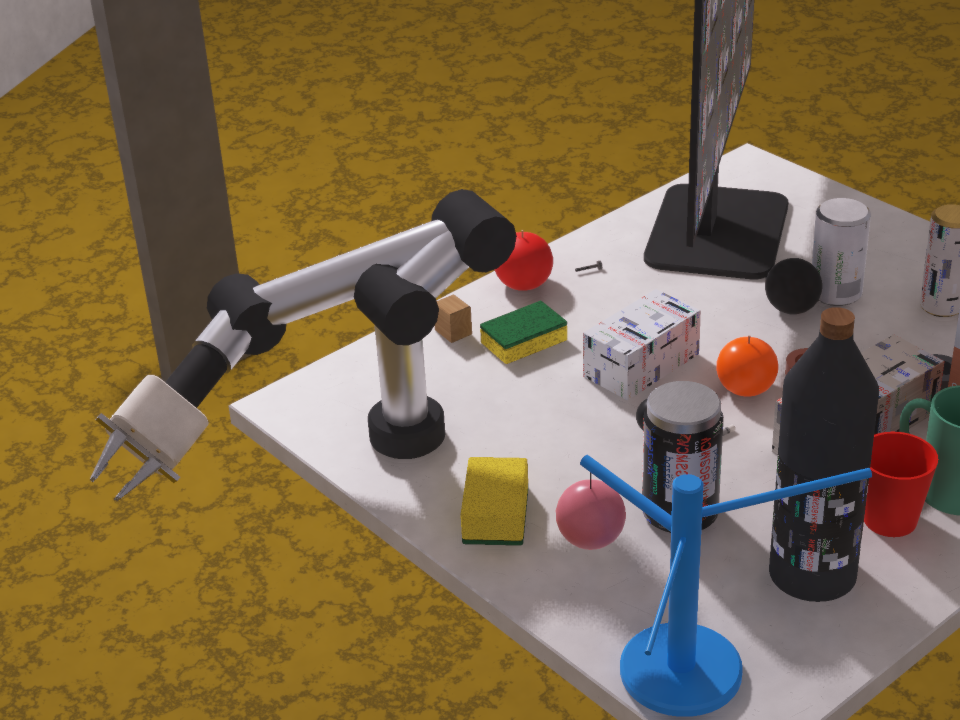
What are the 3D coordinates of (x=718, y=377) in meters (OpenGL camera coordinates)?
(0.277, -0.020, -1.923)

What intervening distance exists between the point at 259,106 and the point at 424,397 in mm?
2736

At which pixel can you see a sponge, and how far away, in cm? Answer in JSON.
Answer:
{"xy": [523, 332], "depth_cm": 200.1}

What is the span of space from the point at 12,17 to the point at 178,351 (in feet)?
5.46

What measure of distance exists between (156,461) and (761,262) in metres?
0.85

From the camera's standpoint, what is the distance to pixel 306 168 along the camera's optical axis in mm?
4131

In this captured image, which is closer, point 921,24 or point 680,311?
point 680,311

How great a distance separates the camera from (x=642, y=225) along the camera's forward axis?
7.390 feet

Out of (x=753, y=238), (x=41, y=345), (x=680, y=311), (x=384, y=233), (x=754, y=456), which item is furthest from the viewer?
(x=384, y=233)

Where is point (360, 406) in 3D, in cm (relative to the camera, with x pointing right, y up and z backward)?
(-14.0, -5.5, -194.0)

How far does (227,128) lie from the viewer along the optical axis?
14.207 ft

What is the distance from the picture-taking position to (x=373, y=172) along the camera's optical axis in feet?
13.45

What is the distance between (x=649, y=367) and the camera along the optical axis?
1.93 m

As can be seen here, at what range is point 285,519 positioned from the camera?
302.8 cm

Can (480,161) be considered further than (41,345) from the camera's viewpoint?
Yes

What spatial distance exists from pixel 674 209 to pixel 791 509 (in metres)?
0.76

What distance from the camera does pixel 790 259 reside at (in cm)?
203.6

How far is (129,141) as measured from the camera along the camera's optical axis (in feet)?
9.96
